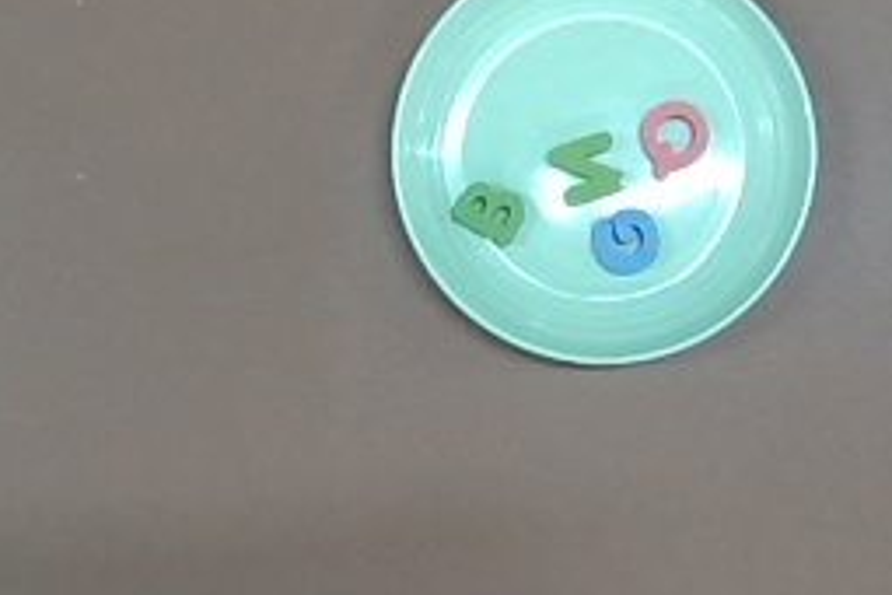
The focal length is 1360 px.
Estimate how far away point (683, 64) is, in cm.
65.1
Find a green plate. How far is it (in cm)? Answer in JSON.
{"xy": [606, 148], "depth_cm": 65.1}
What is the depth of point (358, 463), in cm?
65.3
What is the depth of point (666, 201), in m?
0.649
